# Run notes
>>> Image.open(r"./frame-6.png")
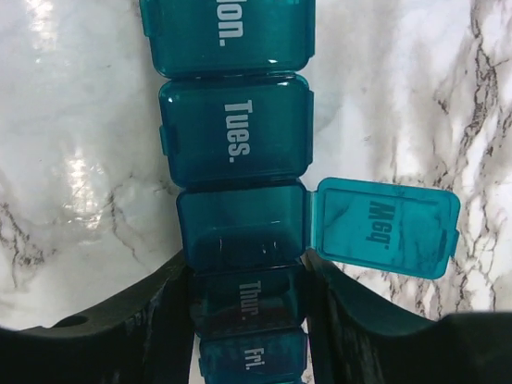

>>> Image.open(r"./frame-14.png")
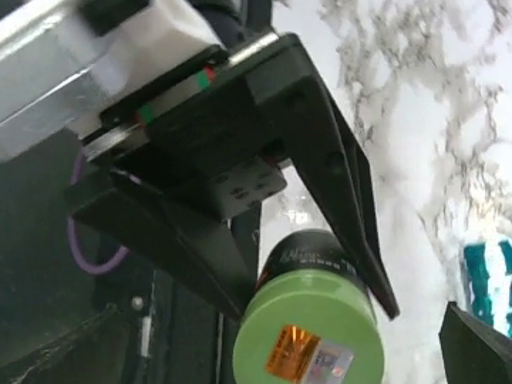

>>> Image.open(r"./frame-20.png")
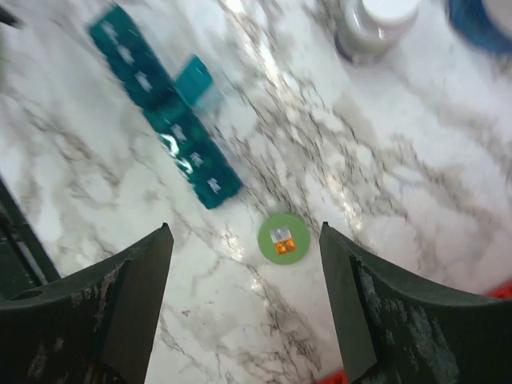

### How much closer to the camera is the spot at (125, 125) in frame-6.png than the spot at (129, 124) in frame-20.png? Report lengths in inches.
7 inches

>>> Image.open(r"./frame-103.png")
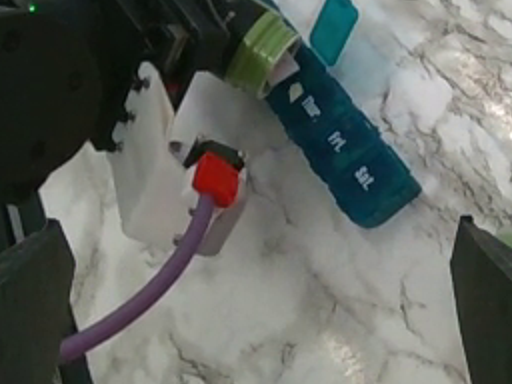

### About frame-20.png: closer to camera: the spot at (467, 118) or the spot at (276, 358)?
the spot at (467, 118)

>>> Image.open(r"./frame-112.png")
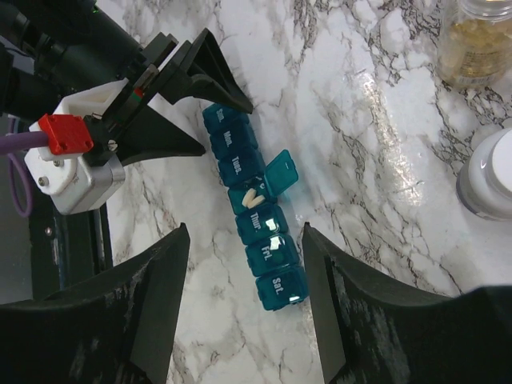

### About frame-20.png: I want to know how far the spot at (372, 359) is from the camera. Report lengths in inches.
about 3 inches

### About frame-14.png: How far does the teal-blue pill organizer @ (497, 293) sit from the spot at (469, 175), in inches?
about 5 inches

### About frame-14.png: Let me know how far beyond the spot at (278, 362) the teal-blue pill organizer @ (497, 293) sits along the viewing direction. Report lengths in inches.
about 9 inches

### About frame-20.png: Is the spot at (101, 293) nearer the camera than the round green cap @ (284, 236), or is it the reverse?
the spot at (101, 293)

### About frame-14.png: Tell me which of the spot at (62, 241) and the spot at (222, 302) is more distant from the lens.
the spot at (62, 241)

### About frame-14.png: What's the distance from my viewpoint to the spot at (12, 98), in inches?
about 6 inches

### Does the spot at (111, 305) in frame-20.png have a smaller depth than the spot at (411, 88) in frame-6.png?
yes

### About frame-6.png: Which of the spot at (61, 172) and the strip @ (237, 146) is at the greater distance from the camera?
the spot at (61, 172)

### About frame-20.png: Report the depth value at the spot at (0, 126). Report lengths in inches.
about 13 inches

